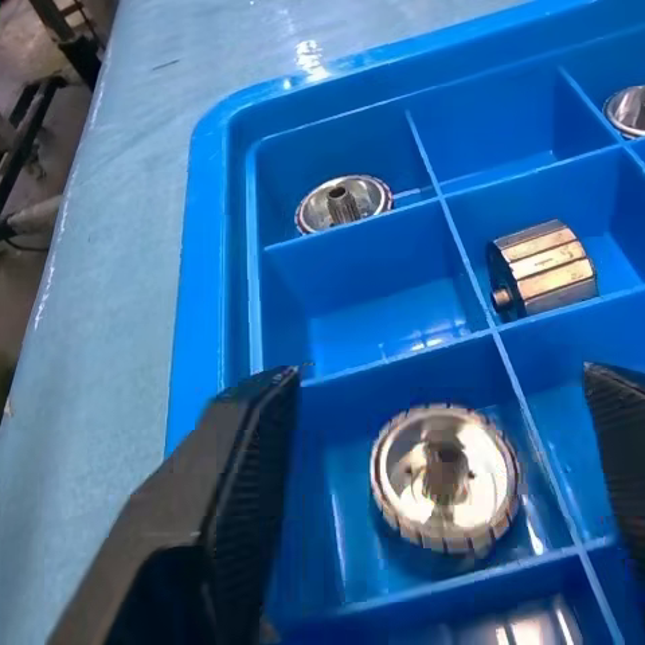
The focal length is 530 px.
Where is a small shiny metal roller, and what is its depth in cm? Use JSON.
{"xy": [351, 198], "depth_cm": 17.8}
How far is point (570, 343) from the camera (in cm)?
13.1
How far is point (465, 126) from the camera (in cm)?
18.8
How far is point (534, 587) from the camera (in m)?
0.102
